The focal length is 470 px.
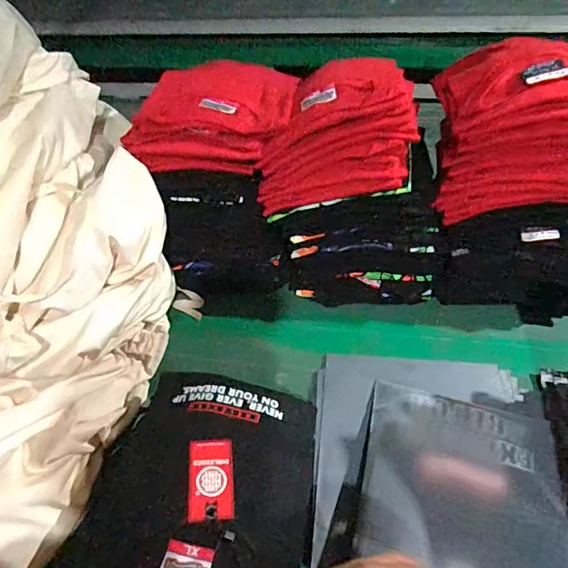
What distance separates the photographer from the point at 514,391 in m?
0.677

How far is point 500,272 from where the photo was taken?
711 mm

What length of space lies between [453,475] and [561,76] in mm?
507

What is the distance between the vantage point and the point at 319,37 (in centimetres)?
178.6

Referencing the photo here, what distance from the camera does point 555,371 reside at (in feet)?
2.213

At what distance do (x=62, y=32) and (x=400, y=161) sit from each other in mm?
1224

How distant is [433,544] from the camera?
51.8cm

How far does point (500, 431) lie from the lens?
0.632 meters

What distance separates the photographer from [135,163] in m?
0.656

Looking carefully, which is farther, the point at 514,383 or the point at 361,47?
the point at 361,47

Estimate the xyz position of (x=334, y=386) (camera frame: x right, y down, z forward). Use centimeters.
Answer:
(7.6, 15.3, 70.5)

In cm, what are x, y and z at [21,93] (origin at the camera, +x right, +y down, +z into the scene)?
(-35.3, -25.6, 63.5)

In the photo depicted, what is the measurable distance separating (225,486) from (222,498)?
0.013 meters

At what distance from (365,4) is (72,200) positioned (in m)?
1.471

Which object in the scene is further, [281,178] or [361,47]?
[361,47]

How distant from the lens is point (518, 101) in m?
0.586

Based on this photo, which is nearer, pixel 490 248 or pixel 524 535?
pixel 524 535

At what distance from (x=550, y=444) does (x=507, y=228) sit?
0.298 meters

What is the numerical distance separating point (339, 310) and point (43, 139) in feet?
1.665

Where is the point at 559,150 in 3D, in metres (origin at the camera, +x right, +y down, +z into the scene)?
(0.352, -0.171, 0.603)

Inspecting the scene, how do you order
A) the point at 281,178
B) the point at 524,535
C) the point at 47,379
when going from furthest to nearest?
the point at 281,178 → the point at 47,379 → the point at 524,535

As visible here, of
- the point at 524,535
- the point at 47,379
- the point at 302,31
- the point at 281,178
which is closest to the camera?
the point at 524,535

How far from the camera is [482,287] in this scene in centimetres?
73.4
